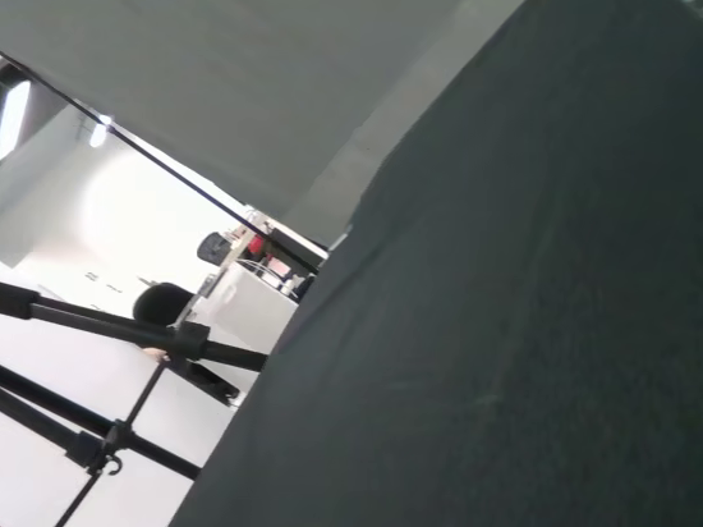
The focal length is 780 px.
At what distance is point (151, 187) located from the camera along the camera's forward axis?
7303 mm

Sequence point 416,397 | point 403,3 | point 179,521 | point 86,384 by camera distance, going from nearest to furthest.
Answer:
point 416,397 → point 179,521 → point 403,3 → point 86,384

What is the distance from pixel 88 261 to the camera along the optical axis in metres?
7.190

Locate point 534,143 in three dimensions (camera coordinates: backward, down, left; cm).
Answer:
(-40.0, -6.2, -9.4)

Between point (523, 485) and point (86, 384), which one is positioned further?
point (86, 384)

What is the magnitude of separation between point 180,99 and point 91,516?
116.6cm

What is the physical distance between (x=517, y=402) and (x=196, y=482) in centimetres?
49.4

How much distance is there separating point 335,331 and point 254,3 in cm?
157.3

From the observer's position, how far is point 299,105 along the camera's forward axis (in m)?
2.147

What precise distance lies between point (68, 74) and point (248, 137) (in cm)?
53.9

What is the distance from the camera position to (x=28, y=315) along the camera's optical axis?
0.791 metres

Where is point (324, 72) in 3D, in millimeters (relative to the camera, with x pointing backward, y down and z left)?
(-2042, -502, 72)

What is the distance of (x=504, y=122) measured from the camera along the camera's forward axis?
0.498m

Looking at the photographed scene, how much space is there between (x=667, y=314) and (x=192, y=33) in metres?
2.018

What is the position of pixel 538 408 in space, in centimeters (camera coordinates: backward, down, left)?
(-22.1, 4.1, -5.3)

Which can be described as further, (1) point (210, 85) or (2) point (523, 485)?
(1) point (210, 85)

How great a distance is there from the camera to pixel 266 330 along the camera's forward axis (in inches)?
103.07

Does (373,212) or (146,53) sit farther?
(146,53)

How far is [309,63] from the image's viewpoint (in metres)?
2.032

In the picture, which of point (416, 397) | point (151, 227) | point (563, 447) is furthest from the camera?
point (151, 227)

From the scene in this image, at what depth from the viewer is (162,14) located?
2033 mm

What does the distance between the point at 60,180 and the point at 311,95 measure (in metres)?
5.685

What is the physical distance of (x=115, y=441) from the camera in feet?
2.980
